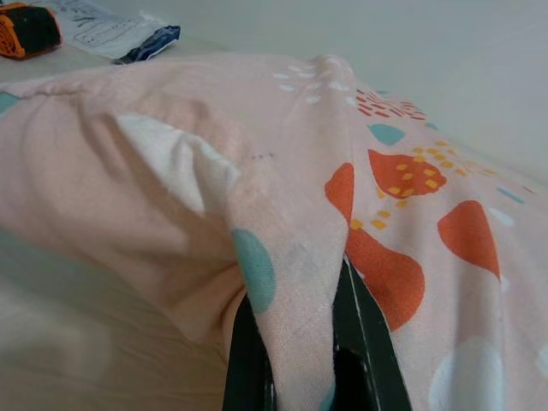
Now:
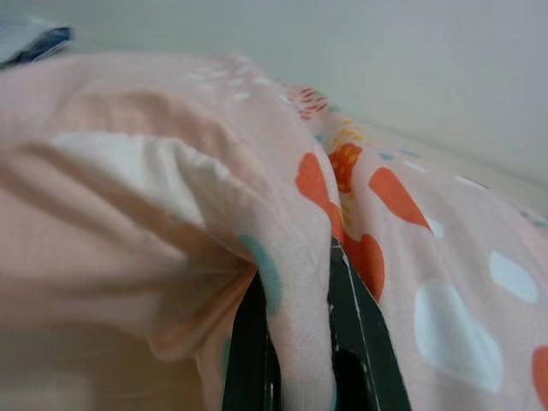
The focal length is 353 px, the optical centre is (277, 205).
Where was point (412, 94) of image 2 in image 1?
[530, 113]
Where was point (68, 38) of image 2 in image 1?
[178, 37]
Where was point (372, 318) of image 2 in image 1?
on the gripper
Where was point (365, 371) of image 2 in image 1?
on the gripper
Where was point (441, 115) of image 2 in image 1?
out of view
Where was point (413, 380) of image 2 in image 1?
out of view
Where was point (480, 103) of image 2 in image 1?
out of view
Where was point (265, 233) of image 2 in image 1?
moved
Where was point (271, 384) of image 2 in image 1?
on the gripper
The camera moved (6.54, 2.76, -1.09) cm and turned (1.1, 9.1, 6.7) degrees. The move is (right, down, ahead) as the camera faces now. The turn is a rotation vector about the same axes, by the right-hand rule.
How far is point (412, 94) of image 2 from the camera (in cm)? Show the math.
Same point in image 1: (530, 113)
Lens distortion: small
Without the rotation = (530, 113) rotated by (-1.1, -9.1, -6.7) degrees = (442, 105)
Shift in x = 442 - 412 = 30 px
Pixels from centre = 442 - 277 = 165 px
Depth = (focal length · move right - pixels from centre · move ahead) / shift = (353 · 6.54 - 165 · (-1.09)) / 30 = (2308.62 - (-179.85)) / 30 = 2488.47 / 30 = 82.9 cm
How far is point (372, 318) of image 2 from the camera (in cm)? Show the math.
Same point in image 1: it moves with the camera, so can't triangulate
Depth ≈ 6.8 cm
